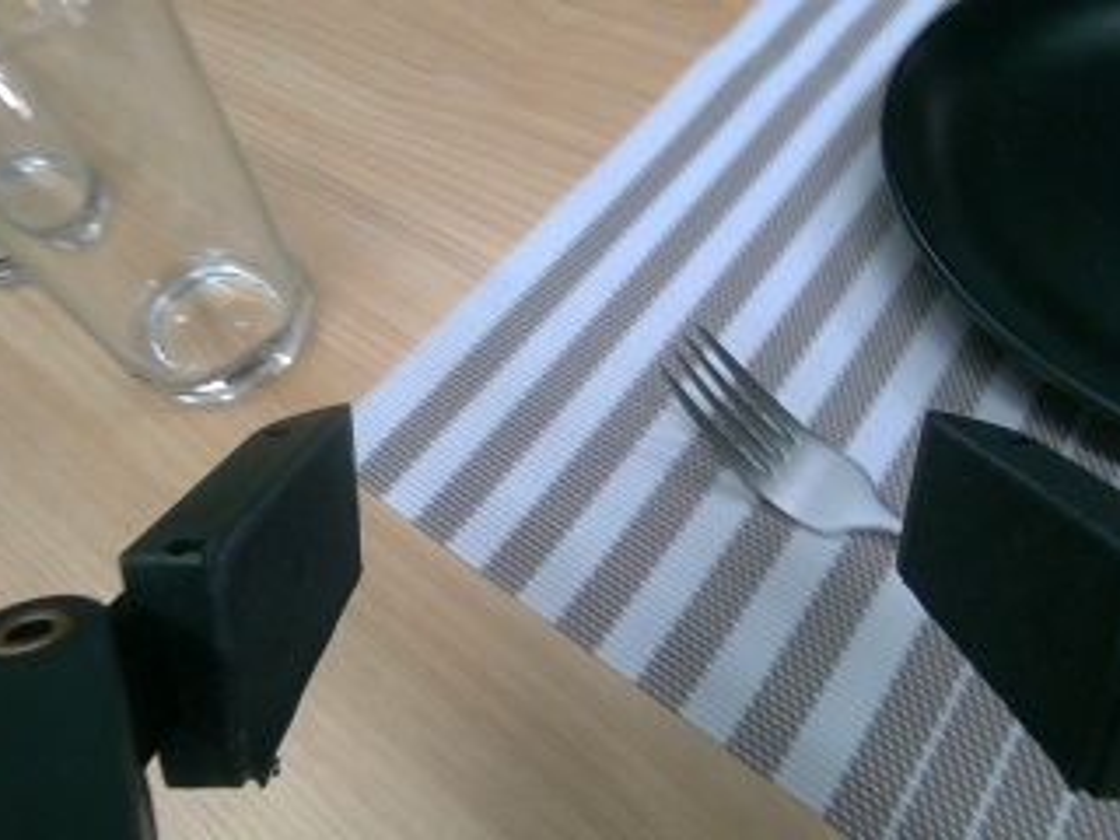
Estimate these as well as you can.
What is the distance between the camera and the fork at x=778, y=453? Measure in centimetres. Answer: approx. 19.4 cm
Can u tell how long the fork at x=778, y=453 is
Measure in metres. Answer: approx. 0.067 m
